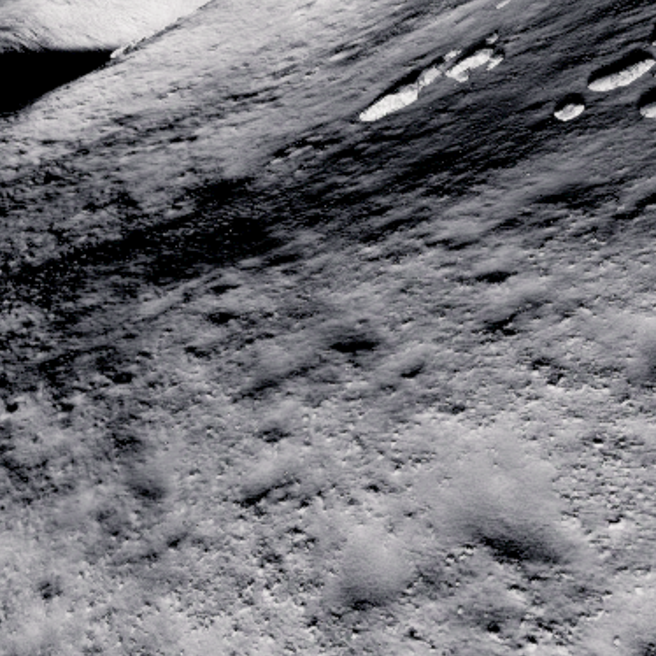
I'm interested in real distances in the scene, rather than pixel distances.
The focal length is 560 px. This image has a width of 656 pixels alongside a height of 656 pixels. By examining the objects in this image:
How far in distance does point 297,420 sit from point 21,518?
19.1 ft

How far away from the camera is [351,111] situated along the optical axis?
19.6 metres

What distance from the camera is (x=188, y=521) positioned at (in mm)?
8406

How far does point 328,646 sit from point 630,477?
3506mm

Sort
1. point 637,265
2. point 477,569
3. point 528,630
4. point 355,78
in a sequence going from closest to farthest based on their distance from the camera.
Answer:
1. point 528,630
2. point 477,569
3. point 637,265
4. point 355,78

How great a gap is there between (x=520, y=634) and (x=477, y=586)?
54 cm

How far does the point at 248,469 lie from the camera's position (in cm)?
853

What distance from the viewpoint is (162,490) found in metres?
9.19

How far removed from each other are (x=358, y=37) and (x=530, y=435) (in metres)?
26.1

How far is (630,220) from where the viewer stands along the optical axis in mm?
8121

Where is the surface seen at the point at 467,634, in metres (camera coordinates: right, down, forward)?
(1.28, 2.84, 5.67)

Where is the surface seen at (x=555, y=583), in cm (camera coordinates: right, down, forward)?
(207, 233, 560)

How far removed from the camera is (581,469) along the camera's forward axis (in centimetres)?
614

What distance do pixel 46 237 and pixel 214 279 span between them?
14268 millimetres

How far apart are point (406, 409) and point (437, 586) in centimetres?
231

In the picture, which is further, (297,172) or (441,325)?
(297,172)

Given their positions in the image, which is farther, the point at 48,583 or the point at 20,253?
the point at 20,253

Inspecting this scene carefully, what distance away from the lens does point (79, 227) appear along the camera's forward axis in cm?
2349

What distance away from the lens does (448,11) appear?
22.8 meters

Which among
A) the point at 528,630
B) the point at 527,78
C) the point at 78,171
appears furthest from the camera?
the point at 78,171

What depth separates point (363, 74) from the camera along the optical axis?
22.6 meters

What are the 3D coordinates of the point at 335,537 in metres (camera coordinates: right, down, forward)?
(0.06, 2.48, 7.02)

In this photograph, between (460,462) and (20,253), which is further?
(20,253)
